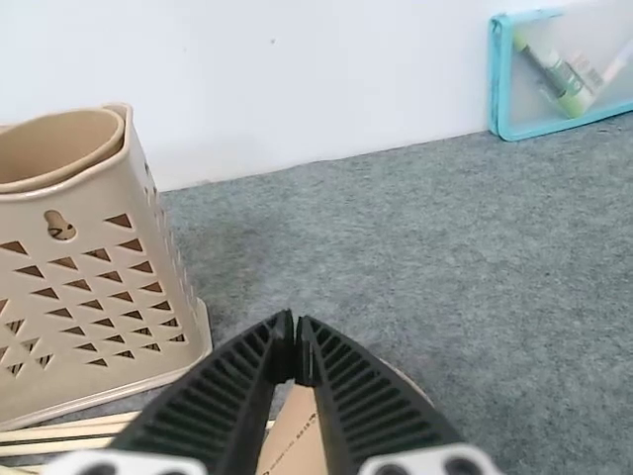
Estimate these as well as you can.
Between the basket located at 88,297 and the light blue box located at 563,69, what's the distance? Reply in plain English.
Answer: Going straight from the basket located at 88,297 to the light blue box located at 563,69 covers 20 in.
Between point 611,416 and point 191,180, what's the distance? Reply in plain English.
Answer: Going straight from point 611,416 to point 191,180 covers 17 in.
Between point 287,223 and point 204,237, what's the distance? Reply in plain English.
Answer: Going straight from point 287,223 to point 204,237 covers 3 in.
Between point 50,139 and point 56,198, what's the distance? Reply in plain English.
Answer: Going straight from point 50,139 to point 56,198 covers 3 in.
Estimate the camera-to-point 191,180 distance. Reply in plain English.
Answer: The camera sees point 191,180 at a depth of 19 in.
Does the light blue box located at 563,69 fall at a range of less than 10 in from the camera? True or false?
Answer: False
